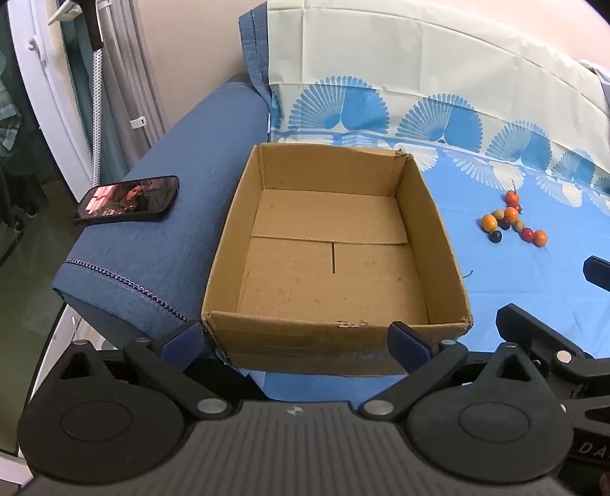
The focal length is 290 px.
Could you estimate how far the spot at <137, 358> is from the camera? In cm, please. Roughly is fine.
About 8 cm from the camera.
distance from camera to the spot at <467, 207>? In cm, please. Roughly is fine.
Around 54 cm.
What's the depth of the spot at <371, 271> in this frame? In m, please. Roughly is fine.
The depth is 0.42 m.
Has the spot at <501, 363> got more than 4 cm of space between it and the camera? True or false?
True.
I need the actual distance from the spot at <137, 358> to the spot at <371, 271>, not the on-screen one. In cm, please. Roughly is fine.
Somewhere around 38 cm.
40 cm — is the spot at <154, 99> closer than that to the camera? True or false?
False.
